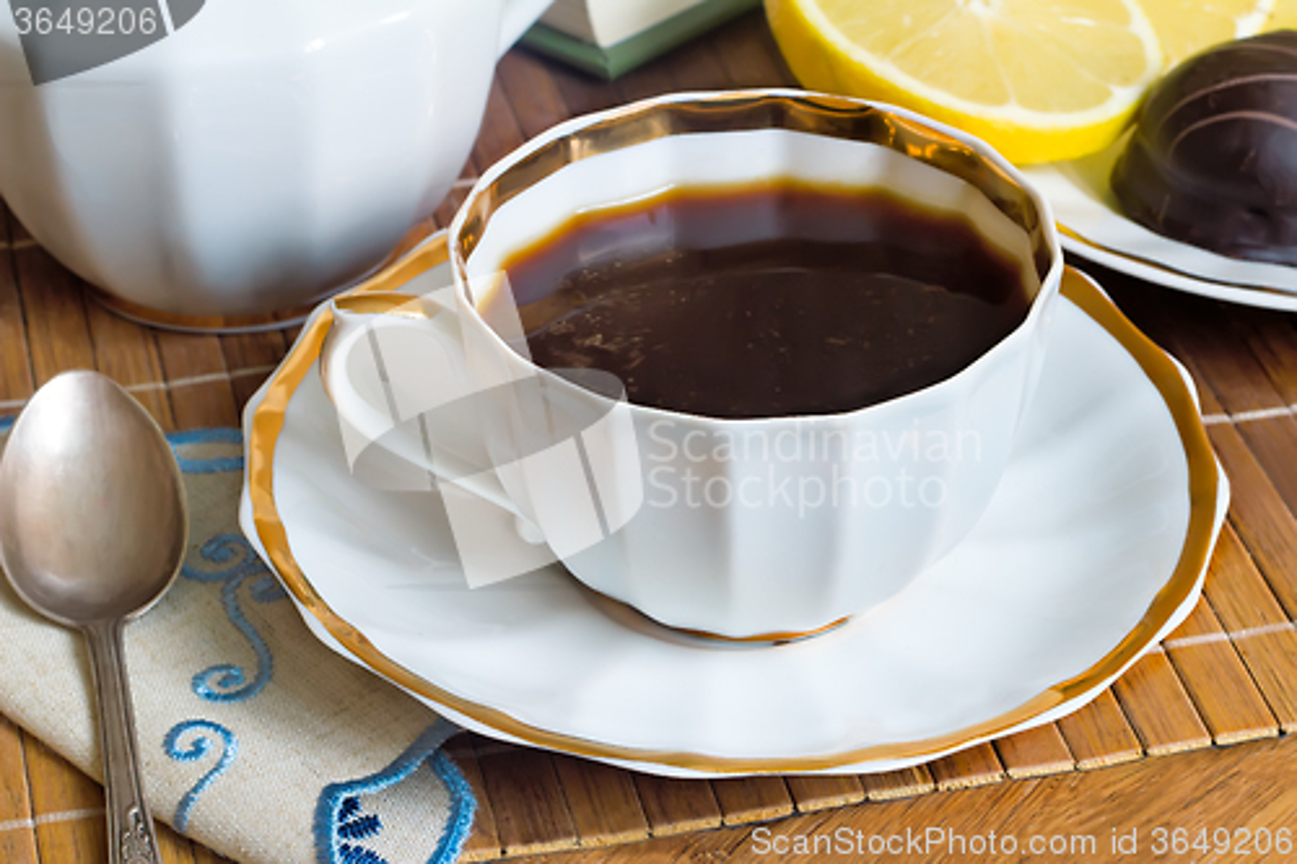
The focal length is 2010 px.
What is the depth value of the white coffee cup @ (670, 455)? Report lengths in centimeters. ~26.7 centimeters
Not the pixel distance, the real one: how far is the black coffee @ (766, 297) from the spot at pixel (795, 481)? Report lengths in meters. ~0.042 meters
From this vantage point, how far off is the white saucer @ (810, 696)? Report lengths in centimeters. ~28.7 centimeters
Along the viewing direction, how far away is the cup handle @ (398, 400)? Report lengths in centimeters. ~32.9 centimeters
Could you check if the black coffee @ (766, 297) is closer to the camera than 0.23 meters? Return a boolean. False
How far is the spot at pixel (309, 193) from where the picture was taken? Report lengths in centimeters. ~34.3 centimeters
